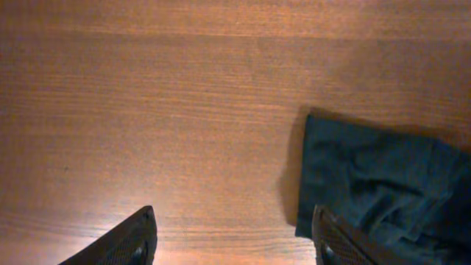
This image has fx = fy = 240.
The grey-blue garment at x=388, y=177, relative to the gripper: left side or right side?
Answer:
right
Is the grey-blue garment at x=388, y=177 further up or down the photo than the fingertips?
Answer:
up
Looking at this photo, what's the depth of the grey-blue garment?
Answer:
29.1 centimetres
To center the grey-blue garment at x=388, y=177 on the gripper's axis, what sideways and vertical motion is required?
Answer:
right 18.7 centimetres; down 10.5 centimetres
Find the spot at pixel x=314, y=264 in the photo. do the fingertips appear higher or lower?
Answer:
higher
